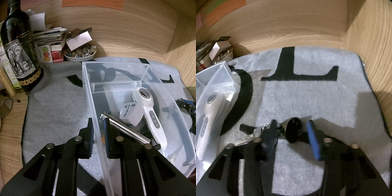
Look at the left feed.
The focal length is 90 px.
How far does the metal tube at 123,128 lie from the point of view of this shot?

Approximately 14.8 cm.

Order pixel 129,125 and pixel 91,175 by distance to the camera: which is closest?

Pixel 91,175.

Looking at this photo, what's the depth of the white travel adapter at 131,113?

Approximately 15.0 cm.

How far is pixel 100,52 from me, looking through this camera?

Approximately 34.7 cm.

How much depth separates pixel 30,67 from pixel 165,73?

Approximately 17.8 cm.

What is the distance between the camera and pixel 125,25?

Approximately 26.4 cm.

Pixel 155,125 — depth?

Approximately 15.1 cm.

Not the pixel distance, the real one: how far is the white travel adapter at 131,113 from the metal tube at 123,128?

Approximately 2.9 cm.

